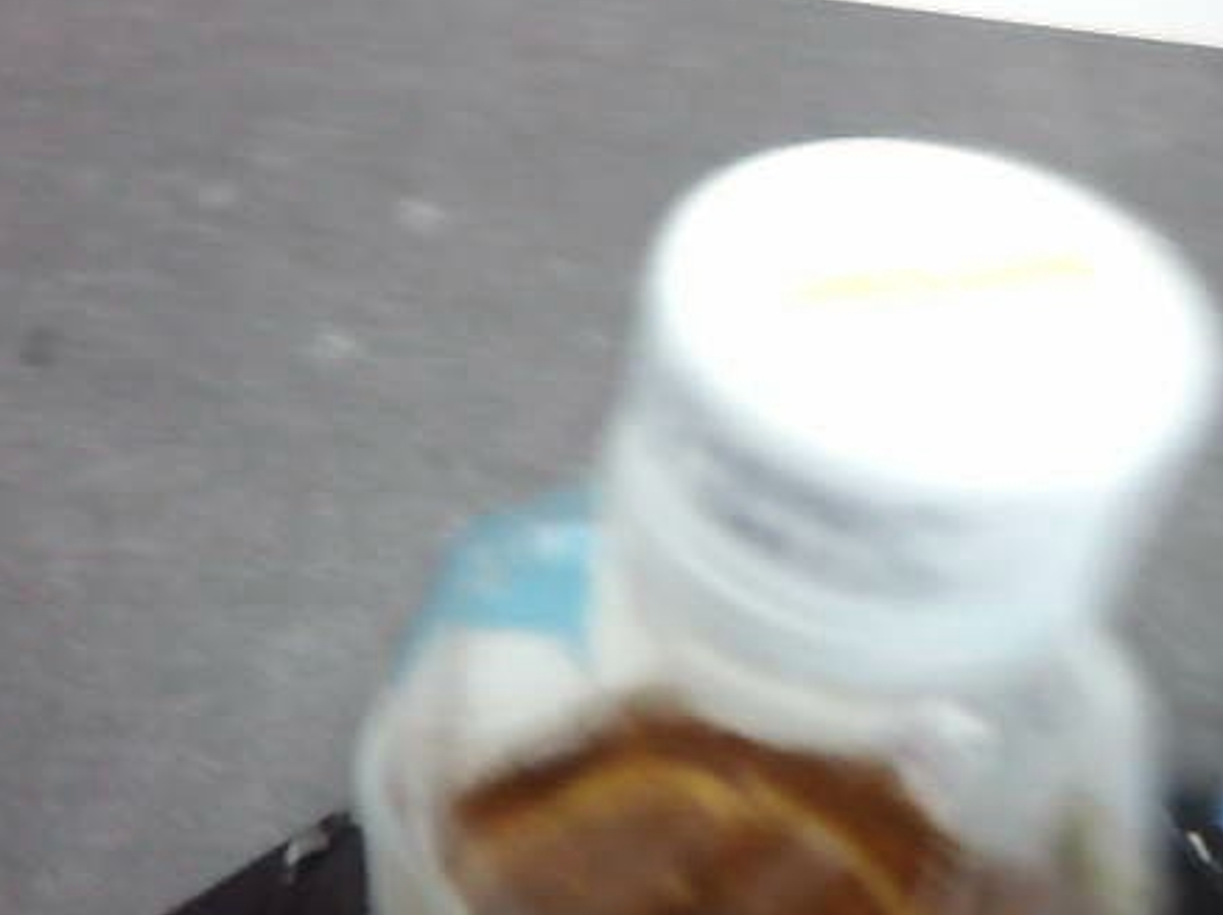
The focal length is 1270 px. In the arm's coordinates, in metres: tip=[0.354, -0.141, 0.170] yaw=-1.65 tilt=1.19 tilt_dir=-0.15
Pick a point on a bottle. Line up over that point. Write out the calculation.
Bottle: at (757, 804)
Spot straight below the gripper: (766, 843)
Error right in the picture ≈ -0.005 m
Error up in the picture ≈ -0.012 m (measured parallel to the ground, though from here the point appears above the landing spot)
Picture right, in the arm's axes = (cos(yaw), sin(yaw)) = (cos(-1.65), sin(-1.65)) = (-0.079, -0.997)
Picture up, in the arm's axes = (-sin(yaw), cos(yaw)) = (0.997, -0.079)
Move = error right * picture right + error up * picture up = -0.005 * (-0.079, -0.997) + (-0.012) * (0.997, -0.079) = (-0.012, 0.006) m
Goal = tip + move = (0.354, -0.141) + (-0.012, 0.006) = (0.342, -0.135) m
Distance to move = sqrt((-0.012)^2 + 0.006^2) = 0.013 m
Lined up before the move (within 0.02 m)? 0.013 < 0.02, so yes
